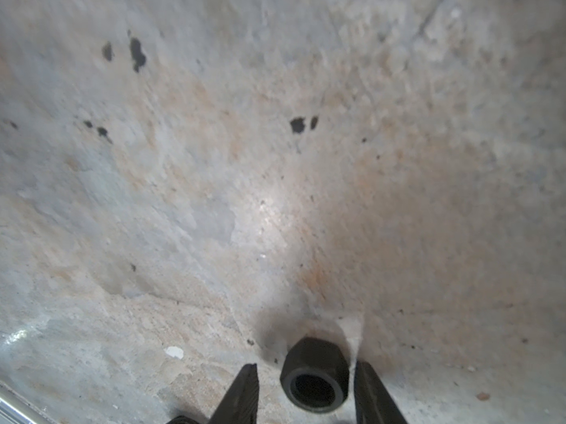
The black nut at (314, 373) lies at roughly 86 mm from the camera.
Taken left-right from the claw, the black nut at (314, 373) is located 4 mm to the right.
